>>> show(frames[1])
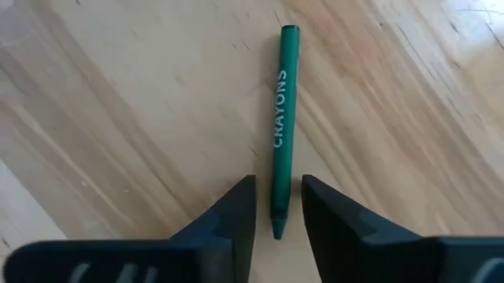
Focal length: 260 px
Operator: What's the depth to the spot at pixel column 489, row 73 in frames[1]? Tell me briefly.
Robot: Maybe 10.9 centimeters.
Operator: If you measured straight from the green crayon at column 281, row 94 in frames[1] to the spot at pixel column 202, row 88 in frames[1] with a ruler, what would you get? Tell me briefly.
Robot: 3.1 centimeters
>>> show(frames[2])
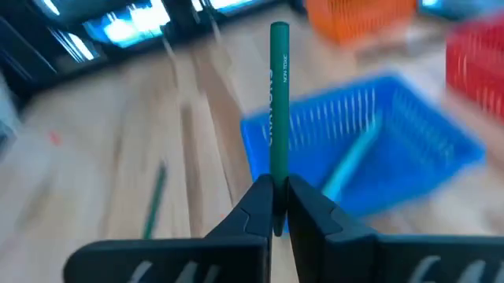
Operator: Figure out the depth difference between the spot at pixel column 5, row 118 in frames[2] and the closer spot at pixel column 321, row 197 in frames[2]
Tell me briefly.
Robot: Estimated 37.5 centimeters.
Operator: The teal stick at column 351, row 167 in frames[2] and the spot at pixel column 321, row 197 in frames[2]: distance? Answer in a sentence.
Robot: I get 15.9 centimeters.
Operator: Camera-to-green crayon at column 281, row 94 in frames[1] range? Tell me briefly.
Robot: Somewhere near 9.8 centimeters.
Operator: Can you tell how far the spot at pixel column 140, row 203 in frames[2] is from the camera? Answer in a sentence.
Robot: It's about 27.7 centimeters away.
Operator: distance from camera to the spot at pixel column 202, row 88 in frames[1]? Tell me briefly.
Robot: Roughly 10.0 centimeters.
